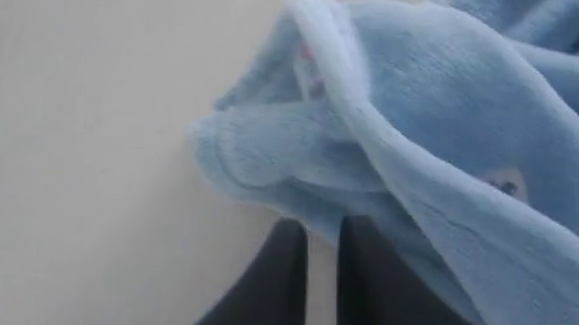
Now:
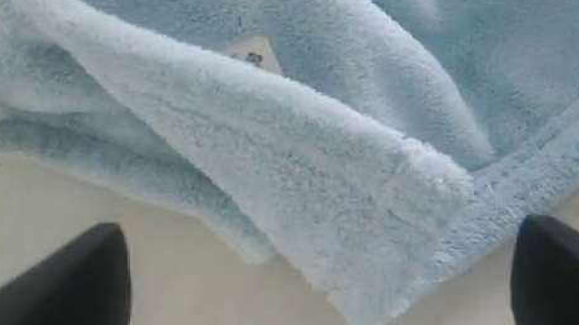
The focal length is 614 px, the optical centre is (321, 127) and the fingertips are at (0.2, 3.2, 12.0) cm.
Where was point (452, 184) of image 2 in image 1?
out of view
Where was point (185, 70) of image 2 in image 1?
[475, 201]
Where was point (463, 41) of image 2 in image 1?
out of view
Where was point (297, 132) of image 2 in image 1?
[557, 266]
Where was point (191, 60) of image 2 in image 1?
[482, 194]
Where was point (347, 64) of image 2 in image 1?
out of view
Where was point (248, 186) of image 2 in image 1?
[493, 294]
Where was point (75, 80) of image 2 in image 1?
[352, 170]
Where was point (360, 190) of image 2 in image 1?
out of view
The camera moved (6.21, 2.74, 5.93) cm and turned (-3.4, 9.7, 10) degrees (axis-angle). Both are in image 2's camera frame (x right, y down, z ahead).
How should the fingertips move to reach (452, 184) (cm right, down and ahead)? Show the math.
Same point in image 1: out of view, so can't triangulate
Estimated depth: about 17.9 cm
Right of the camera = (x - centre x) * depth / focal length = (452 - 321) * 17.9 / 614 = 3.8 cm
Down from the camera = (y - centre y) * depth / focal length = (184 - 127) * 17.9 / 614 = 1.7 cm
Offset = (right, down, depth) - fingertips = (3.8, 1.7, 17.9) - (0.2, 3.2, 12.0) = (3.6, -1.5, 5.9) cm
Between the fingers? no
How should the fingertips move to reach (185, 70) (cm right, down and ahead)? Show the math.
Same point in image 1: (475, 201)
Lens distortion: small
Without the rotation = (475, 201) rotated by (3.4, -9.7, -10) degrees = (375, 145)
Disparity in x = 375 - 185 = 190 px
Pixels from centre = 375 - 321 = 54 px
Depth = (focal length * move right - pixels from centre * move ahead) / disparity = (614 * 6.21 - 54 * 5.93) / 190 = (3812.94 - 320.22) / 190 = 3492.72 / 190 = 18.4 cm
Right of the camera = (x - centre x) * depth / focal length = (185 - 321) * 18.4 / 614 = -4.1 cm
Down from the camera = (y - centre y) * depth / focal length = (70 - 127) * 18.4 / 614 = -1.7 cm
Offset = (right, down, depth) - fingertips = (-4.1, -1.7, 18.4) - (0.2, 3.2, 12.0) = (-4.3, -4.9, 6.4) cm
Between the fingers? no
